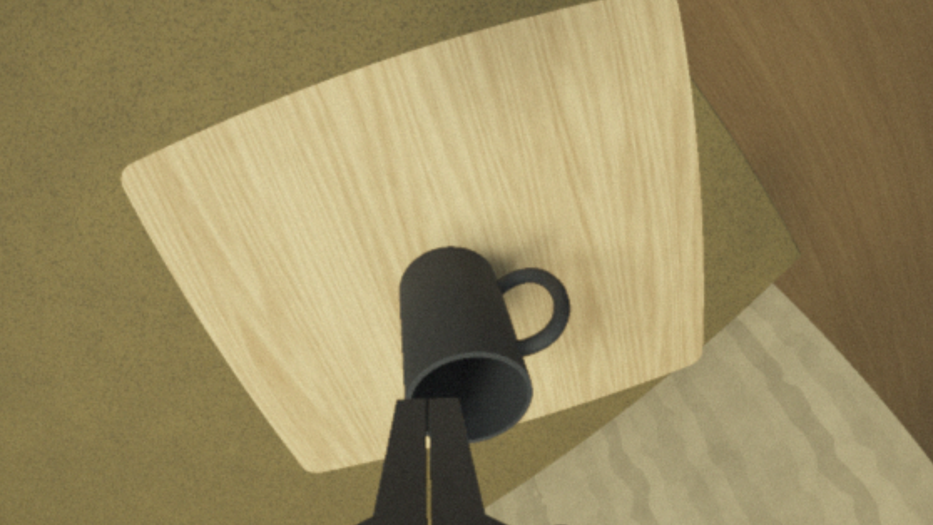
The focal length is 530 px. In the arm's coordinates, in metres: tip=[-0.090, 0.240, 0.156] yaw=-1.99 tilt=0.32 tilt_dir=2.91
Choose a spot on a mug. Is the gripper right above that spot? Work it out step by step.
Mug: pixel (472, 325)
Going straight down, the gripper lands at: (402, 151)
Offset right in the picture ≈ 0.031 m
Offset up in the picture ≈ -0.065 m
Picture right, in the arm's axes = (cos(yaw), sin(yaw)) = (cos(-1.99), sin(-1.99)) = (-0.407, -0.913)
Picture up, in the arm's axes = (-sin(yaw), cos(yaw)) = (0.913, -0.407)
Move = offset right * picture right + offset up * picture up = 0.031 * (-0.407, -0.913) + (-0.065) * (0.913, -0.407) = (-0.072, -0.002) m
New position = tip + move = (-0.090, 0.240) + (-0.072, -0.002) = (-0.162, 0.238) m
Distance to move = sqrt((-0.072)^2 + (-0.002)^2) = 0.072 m
Lined up (within 0.02 m)? 0.072 >= 0.02, so no
